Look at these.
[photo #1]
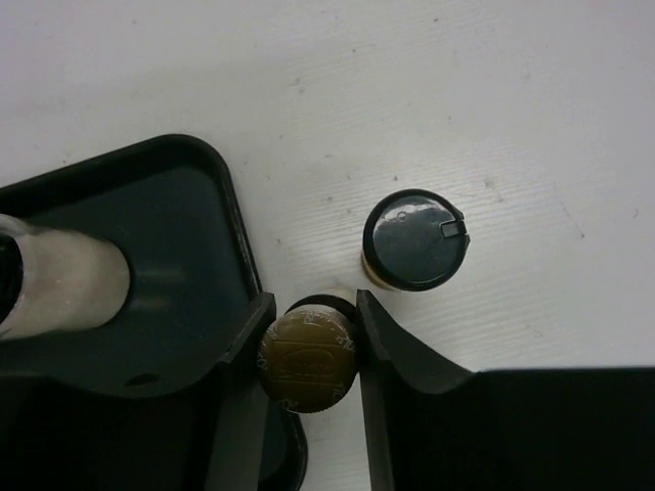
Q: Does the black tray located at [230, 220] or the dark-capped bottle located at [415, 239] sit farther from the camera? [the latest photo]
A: The black tray is the farther one.
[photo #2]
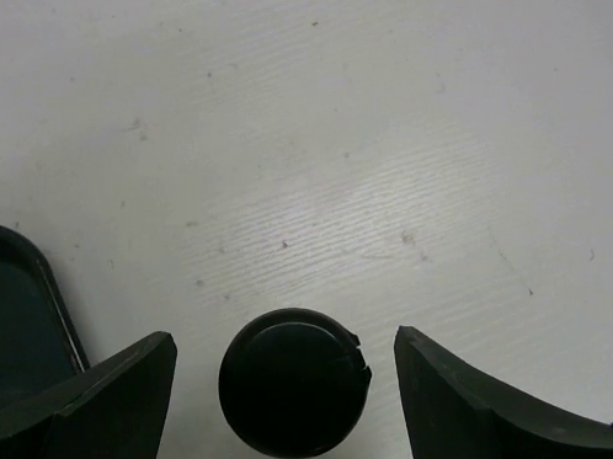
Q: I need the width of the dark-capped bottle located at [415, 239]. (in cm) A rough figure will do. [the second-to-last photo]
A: My estimate is 4cm.
